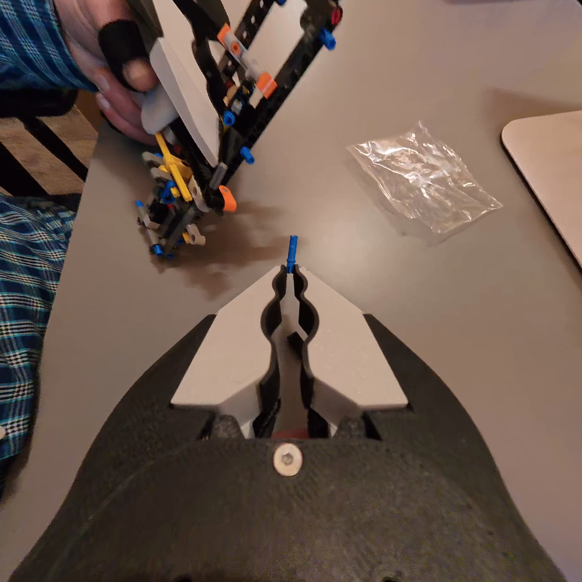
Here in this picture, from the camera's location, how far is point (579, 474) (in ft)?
0.471

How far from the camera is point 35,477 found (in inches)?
5.76

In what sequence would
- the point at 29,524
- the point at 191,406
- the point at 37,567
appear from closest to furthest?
1. the point at 37,567
2. the point at 191,406
3. the point at 29,524

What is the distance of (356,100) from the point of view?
0.258 meters

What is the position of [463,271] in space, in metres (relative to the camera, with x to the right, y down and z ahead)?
(0.134, -0.015, 0.190)

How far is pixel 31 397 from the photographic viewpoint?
0.152 metres

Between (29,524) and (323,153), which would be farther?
(323,153)

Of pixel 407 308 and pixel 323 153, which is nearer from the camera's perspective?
pixel 407 308

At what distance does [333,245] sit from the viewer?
199 millimetres

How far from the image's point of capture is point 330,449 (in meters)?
0.051

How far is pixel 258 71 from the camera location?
13.4 cm

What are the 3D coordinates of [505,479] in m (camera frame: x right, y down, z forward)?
(0.126, 0.110, 0.143)

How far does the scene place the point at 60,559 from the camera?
0.038m

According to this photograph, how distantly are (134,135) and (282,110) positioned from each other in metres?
0.145

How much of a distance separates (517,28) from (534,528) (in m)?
0.502

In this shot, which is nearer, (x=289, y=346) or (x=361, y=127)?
(x=289, y=346)

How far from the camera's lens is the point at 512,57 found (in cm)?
27.8

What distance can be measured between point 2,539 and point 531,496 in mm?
300

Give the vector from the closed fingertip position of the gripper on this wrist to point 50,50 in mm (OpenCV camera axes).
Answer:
(-186, -171, 36)

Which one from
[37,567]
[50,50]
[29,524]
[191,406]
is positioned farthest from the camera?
[50,50]

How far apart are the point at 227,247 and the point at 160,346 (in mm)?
89

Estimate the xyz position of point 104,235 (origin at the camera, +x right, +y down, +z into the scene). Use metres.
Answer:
(-0.156, -0.047, 0.205)

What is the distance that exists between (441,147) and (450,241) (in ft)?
0.339

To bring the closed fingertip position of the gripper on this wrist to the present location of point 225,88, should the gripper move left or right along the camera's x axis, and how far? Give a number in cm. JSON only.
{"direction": "left", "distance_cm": 4.1}

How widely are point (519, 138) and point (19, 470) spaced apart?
0.466m

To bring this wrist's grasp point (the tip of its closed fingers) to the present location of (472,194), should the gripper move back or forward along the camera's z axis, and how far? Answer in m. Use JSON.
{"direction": "forward", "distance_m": 0.061}

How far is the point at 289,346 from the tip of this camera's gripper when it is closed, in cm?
5.8
